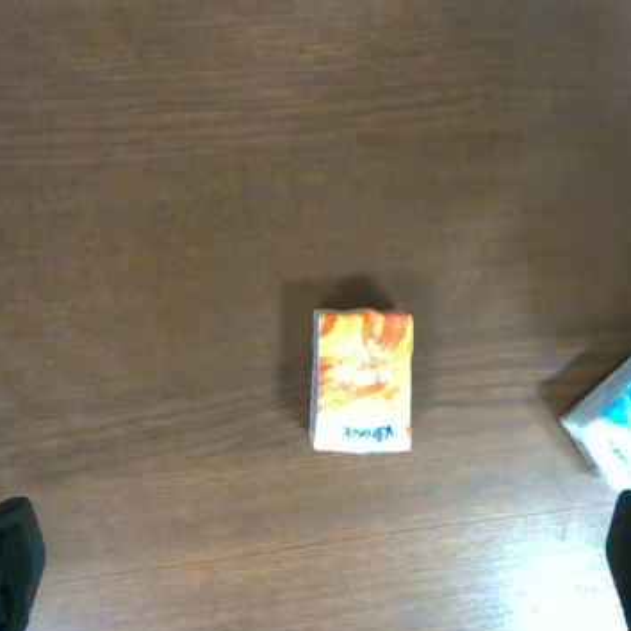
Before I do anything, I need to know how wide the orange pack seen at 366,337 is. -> About 5.1 cm
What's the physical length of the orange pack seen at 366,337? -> About 7.5 cm
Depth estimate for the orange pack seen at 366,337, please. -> About 30.6 cm
